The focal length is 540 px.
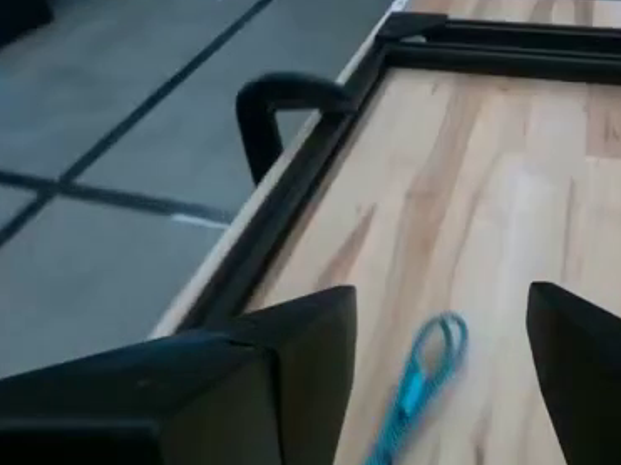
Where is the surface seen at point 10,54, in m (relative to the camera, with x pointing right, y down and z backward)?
(-1.382, -0.836, -2.720)

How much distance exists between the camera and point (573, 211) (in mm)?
337

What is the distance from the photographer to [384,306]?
310mm

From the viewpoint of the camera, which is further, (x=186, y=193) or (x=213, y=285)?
(x=186, y=193)

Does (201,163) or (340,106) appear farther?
(201,163)

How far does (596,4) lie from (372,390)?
1.703 feet

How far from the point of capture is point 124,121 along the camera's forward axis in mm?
2114

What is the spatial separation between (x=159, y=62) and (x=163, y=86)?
0.742ft

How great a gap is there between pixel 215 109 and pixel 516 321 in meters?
1.93

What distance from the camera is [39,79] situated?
2.48 metres

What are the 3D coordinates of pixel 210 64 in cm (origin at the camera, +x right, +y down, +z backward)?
(-41.6, -71.4, -236.0)

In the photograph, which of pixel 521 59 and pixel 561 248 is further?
pixel 521 59

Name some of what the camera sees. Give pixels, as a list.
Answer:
- teal-blue cable (410, 393)

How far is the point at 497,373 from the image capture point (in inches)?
10.52

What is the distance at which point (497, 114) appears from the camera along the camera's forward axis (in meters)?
0.43

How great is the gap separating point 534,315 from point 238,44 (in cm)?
255.5

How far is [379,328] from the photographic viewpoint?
30.0cm

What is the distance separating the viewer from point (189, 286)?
0.33 metres
